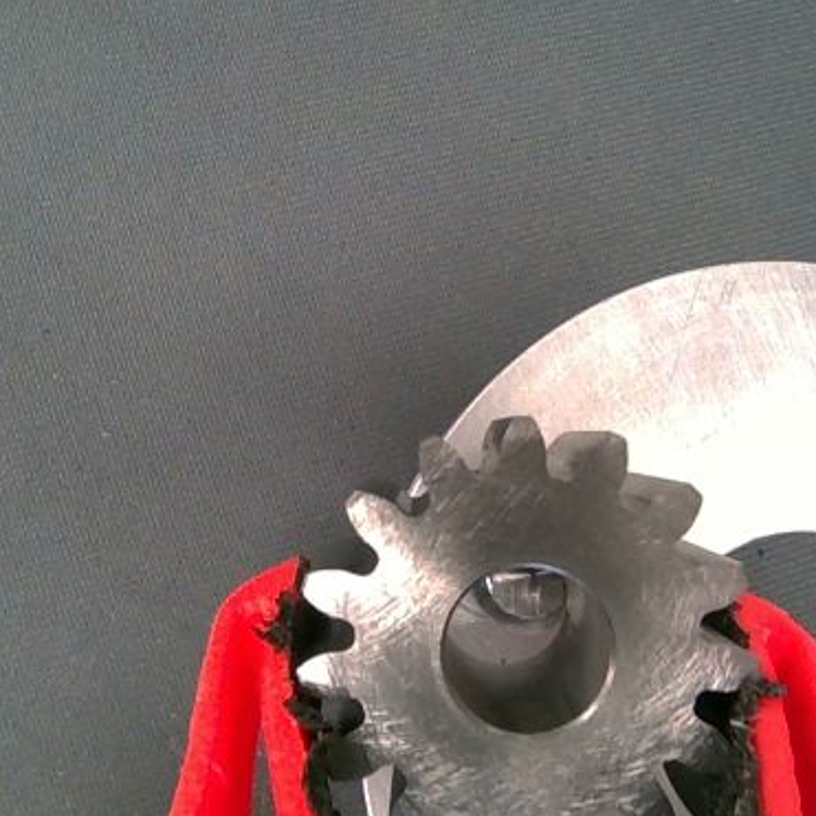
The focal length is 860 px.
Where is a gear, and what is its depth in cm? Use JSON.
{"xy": [528, 665], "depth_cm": 8.5}
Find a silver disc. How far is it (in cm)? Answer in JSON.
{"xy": [792, 390], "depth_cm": 12.7}
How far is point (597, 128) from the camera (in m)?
0.14
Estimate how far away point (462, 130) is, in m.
0.14
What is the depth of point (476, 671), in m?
0.08
